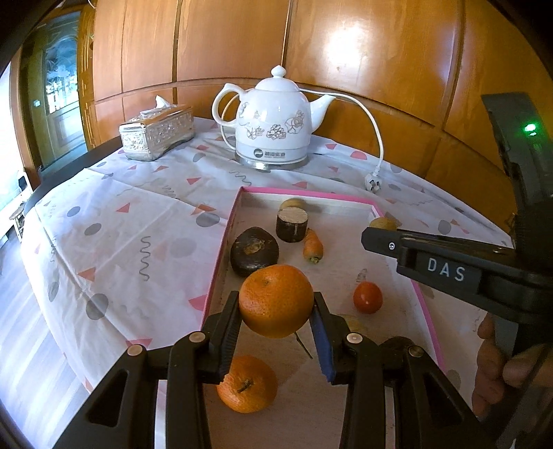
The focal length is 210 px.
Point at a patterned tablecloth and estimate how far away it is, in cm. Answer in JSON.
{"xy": [138, 225], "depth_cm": 23.8}
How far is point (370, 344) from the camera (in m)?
0.070
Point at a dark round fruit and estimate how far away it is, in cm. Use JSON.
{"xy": [254, 251], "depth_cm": 18.7}
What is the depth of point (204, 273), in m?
0.198
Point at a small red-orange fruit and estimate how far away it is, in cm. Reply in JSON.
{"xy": [367, 296], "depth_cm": 16.3}
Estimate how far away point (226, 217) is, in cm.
26.1
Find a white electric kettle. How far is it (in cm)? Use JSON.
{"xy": [272, 127], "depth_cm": 31.7}
